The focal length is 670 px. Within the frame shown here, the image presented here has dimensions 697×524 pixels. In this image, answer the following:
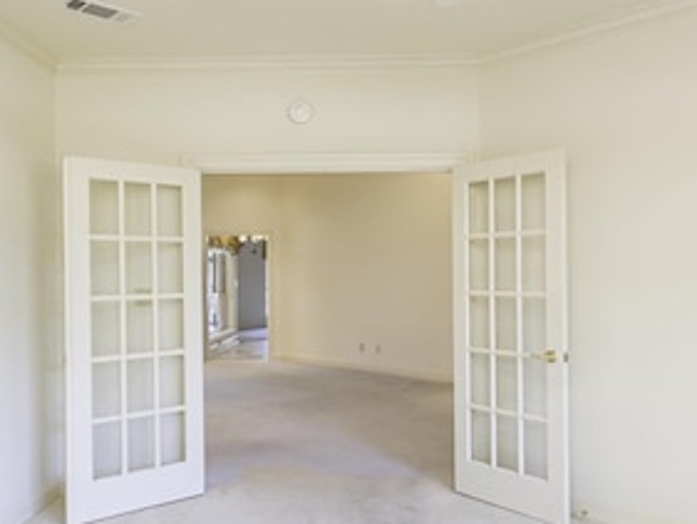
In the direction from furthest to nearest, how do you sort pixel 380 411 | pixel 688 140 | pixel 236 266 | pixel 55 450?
pixel 236 266 → pixel 380 411 → pixel 55 450 → pixel 688 140

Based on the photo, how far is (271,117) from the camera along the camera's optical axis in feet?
13.2

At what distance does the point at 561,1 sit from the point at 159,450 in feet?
10.6

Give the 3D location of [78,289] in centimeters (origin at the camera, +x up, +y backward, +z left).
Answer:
(-15, -357, 142)

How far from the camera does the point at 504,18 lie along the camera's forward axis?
3.36 meters

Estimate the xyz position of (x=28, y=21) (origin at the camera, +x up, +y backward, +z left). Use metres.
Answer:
(1.19, -3.40, 1.59)

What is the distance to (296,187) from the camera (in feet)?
31.5

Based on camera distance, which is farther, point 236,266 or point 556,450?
point 236,266

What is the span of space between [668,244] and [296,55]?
2.27 metres

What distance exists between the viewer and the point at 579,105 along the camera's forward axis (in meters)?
3.55

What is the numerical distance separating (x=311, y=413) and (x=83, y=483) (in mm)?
2928

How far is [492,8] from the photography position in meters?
3.24

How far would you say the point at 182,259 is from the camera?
4.02 meters

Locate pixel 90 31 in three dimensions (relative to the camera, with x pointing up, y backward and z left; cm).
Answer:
(120, -355, 134)

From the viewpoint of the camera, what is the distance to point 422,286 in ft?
26.9

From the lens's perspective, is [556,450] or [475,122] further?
[475,122]

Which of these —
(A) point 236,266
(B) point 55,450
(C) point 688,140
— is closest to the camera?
(C) point 688,140

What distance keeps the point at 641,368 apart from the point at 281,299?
6947 mm

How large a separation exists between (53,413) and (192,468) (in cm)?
86

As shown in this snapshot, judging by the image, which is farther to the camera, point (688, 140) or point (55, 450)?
point (55, 450)

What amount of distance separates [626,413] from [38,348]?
3188 mm

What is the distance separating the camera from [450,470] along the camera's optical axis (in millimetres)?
4370

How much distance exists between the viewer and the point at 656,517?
10.6 feet
